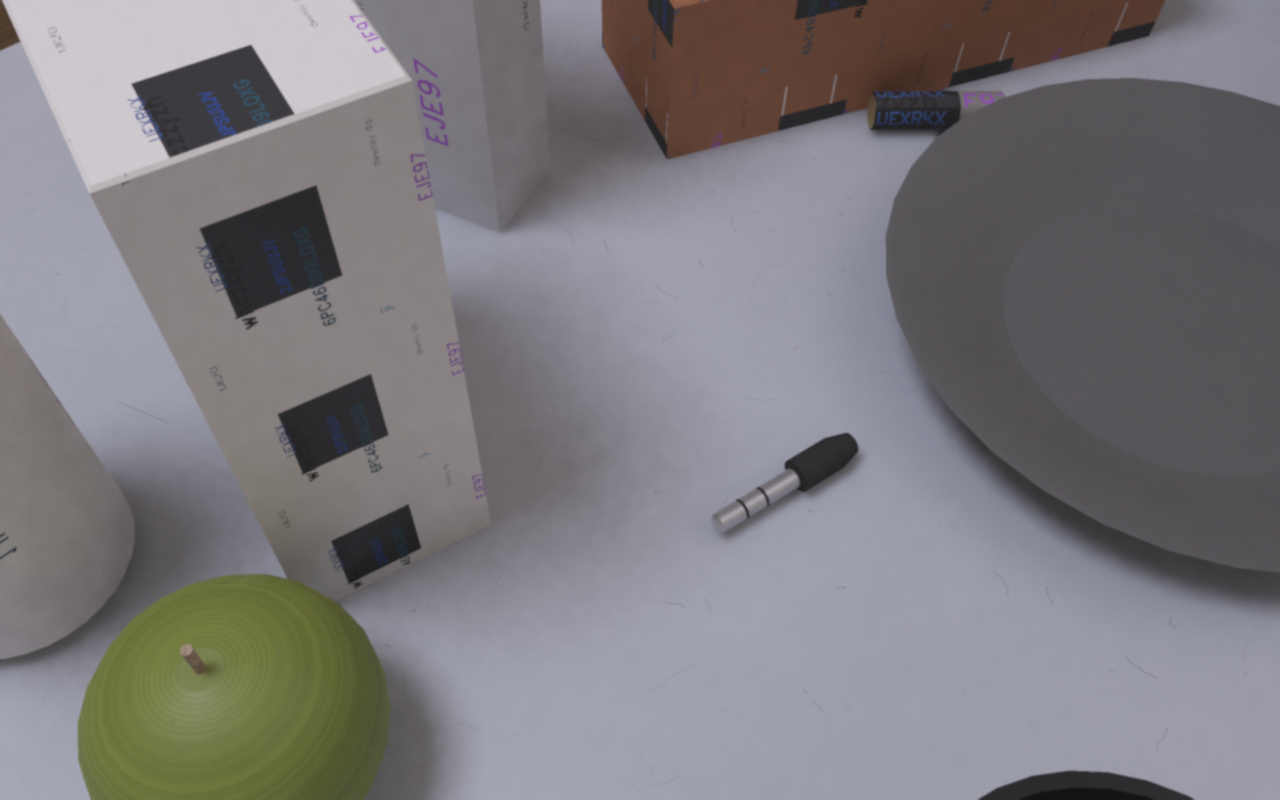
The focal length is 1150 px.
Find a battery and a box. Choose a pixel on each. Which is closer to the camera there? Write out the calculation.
Battery: pixel (924, 108), depth ≈ 43.2 cm
Box: pixel (281, 259), depth ≈ 22.1 cm
Compare the depths: 22.1 < 43.2
Answer: box
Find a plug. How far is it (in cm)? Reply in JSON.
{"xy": [791, 479], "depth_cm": 34.1}
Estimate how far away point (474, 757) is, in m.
0.300
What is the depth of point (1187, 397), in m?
0.367
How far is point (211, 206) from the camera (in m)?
0.203
